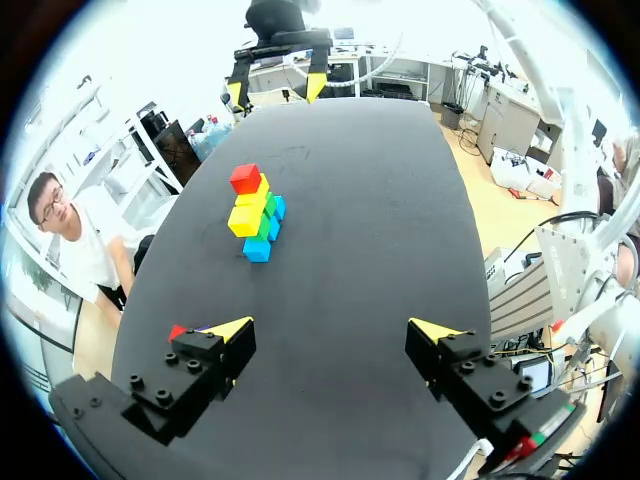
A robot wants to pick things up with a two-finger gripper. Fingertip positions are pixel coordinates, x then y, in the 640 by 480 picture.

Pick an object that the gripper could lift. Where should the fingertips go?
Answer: [[227, 197], [275, 170]]

